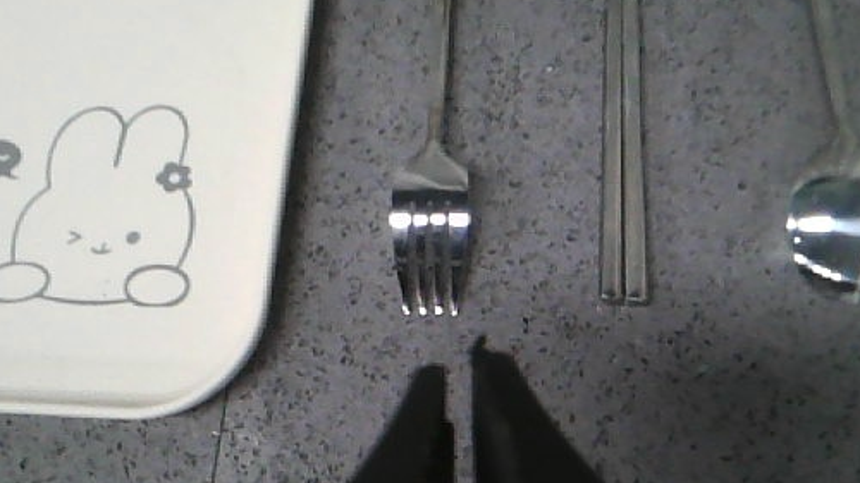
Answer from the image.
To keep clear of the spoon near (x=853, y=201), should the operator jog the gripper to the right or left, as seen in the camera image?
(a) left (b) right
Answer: (a) left
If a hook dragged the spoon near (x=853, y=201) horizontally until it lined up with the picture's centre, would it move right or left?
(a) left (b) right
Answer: (a) left
